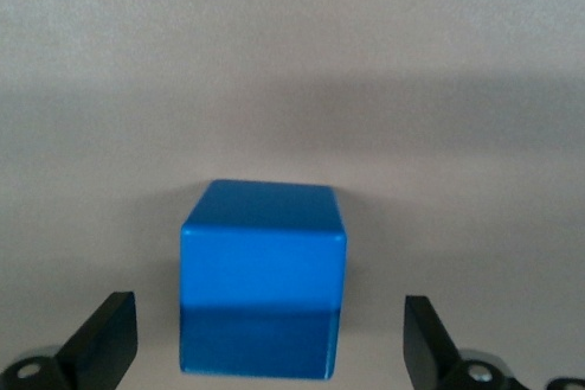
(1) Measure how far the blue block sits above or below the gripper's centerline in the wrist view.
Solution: 3.3 cm up
